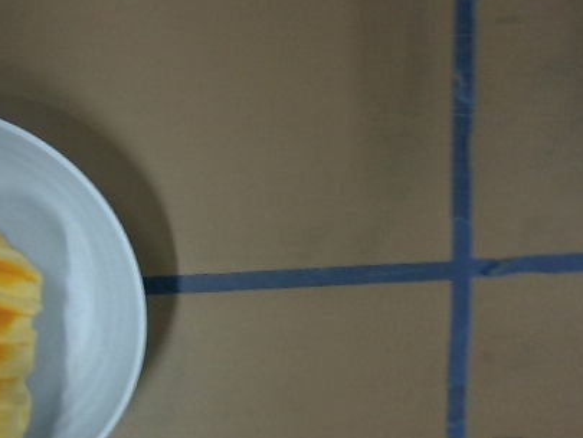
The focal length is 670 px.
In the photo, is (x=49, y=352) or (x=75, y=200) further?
(x=49, y=352)

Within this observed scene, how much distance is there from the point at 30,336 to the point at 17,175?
0.284 ft

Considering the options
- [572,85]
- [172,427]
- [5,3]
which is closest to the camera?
[5,3]

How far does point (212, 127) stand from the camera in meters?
0.353

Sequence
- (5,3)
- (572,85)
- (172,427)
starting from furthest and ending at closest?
(172,427), (572,85), (5,3)

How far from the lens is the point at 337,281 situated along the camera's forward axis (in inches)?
14.83

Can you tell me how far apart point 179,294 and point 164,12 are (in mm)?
152

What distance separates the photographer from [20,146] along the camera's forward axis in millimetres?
338

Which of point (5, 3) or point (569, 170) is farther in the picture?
point (569, 170)

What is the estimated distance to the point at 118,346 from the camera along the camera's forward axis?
35.8 centimetres

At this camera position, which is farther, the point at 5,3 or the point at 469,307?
the point at 469,307

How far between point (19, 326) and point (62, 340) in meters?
0.039

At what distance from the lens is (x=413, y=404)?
0.396m

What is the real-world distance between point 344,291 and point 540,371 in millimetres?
123

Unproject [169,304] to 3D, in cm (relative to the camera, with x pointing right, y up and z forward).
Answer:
(-6.9, -4.8, 37.2)

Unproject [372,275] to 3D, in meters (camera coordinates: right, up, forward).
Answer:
(0.044, -0.032, 0.378)

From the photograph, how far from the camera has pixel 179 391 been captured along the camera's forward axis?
383 millimetres

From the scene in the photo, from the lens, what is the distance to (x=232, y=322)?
0.377m

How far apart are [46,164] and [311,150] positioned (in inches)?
5.50

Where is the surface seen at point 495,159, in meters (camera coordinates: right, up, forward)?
(0.109, 0.032, 0.369)

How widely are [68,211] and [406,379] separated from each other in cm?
21.3

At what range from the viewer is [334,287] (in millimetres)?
377

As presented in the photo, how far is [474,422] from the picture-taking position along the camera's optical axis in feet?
1.317
